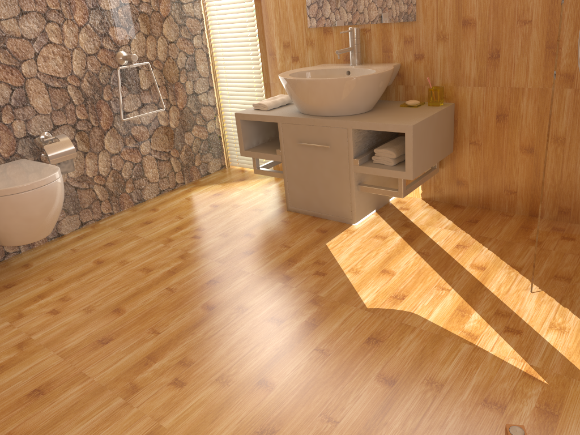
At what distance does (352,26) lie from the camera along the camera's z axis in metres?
2.84

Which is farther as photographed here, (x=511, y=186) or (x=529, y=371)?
(x=511, y=186)

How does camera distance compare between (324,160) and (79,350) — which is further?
(324,160)

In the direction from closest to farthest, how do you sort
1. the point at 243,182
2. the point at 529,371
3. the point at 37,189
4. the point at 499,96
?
the point at 529,371 → the point at 37,189 → the point at 499,96 → the point at 243,182

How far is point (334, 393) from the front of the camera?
1578 millimetres

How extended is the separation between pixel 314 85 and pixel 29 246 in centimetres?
180

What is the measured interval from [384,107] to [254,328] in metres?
1.42

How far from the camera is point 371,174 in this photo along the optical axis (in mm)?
2530

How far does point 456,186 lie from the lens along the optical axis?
2805 mm

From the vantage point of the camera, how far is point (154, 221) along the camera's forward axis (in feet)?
9.98

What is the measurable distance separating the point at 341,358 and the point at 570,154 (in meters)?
1.06

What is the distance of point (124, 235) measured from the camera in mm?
2888

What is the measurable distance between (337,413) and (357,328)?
427 millimetres

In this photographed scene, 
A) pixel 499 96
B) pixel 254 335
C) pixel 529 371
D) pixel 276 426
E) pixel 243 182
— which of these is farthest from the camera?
pixel 243 182

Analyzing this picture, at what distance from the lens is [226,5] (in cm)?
338

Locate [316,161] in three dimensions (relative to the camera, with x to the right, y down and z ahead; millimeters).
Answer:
(143, -305, 2719)

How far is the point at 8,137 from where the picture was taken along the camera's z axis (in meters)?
2.61

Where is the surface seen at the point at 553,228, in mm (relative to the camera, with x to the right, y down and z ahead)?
(965, 40, 1838)

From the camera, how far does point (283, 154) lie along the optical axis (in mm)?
2853

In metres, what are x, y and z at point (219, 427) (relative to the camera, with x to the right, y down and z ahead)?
(-0.21, 0.63, 1.50)

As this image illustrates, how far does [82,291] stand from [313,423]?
136cm

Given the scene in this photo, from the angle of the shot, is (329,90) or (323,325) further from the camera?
(329,90)

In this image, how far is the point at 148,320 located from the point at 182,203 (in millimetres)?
1336
